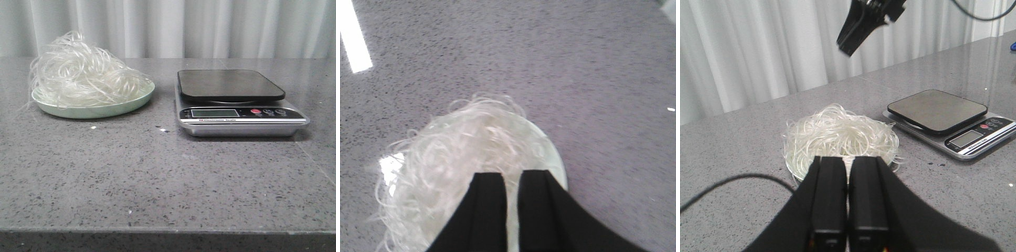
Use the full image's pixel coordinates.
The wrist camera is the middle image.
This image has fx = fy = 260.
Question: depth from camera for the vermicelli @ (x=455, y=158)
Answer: 23.4 centimetres

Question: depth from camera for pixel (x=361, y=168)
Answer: 29.5 centimetres

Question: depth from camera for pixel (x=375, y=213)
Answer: 27.9 centimetres

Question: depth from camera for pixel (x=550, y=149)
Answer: 29.9 centimetres

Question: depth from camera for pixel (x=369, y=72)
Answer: 34.1 centimetres

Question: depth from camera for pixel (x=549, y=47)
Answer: 38.2 centimetres

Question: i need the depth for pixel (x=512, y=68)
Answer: 36.3 centimetres

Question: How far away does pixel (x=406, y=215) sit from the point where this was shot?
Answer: 23.8 centimetres

